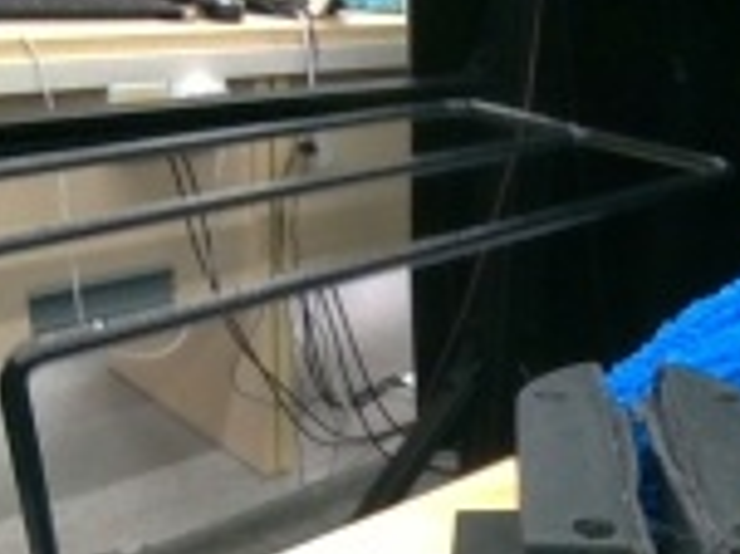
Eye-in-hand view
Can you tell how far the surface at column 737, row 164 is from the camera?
4.6 ft

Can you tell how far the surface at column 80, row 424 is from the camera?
6.6 ft

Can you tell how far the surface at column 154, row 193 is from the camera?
5.2 ft

